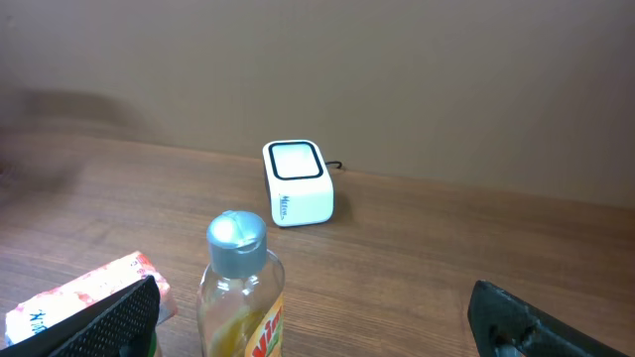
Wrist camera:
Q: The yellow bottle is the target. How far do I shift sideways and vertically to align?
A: Left by 4.1 cm, down by 6.5 cm.
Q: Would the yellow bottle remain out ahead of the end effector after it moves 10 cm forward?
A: No.
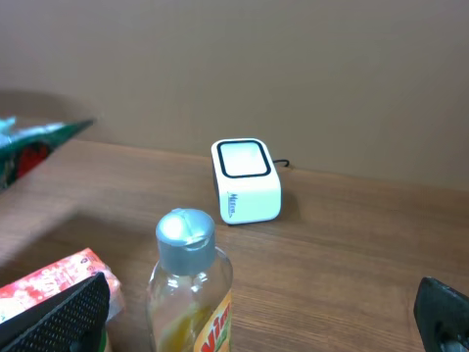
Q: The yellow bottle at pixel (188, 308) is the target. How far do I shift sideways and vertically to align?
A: Left by 4.1 cm, down by 6.8 cm.
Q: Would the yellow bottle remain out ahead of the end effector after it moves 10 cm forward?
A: No.
